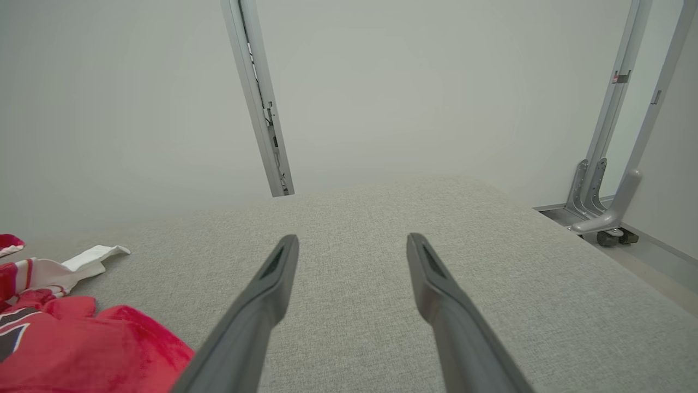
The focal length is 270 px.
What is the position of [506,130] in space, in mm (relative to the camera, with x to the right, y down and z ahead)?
(475, -199, 795)

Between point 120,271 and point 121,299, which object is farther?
point 120,271

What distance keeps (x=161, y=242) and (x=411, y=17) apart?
697 mm

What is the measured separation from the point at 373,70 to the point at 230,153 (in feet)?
1.417

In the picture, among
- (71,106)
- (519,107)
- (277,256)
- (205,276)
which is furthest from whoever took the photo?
(519,107)

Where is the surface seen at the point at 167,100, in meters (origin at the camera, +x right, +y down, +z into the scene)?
(-0.437, -0.234, 0.638)

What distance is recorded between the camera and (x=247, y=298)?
0.075 meters

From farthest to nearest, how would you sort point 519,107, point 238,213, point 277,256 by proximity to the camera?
point 519,107 → point 238,213 → point 277,256

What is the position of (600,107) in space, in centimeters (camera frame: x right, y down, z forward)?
(76.9, -27.4, 78.7)

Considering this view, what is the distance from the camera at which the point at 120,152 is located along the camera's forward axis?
26.38 inches

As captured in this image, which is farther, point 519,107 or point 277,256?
point 519,107

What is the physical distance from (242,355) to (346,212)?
0.347 metres

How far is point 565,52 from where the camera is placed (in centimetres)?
70.6

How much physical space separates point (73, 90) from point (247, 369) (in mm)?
869

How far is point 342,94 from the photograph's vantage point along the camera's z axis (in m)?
0.694

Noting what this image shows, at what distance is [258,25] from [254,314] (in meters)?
0.705

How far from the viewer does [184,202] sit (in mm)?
749

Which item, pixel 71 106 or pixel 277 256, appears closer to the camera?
pixel 277 256

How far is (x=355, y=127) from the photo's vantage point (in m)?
0.736

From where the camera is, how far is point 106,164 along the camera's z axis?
67.6 cm

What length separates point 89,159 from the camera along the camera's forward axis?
26.17 inches

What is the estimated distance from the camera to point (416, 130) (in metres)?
0.760

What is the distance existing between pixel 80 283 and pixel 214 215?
0.181 m
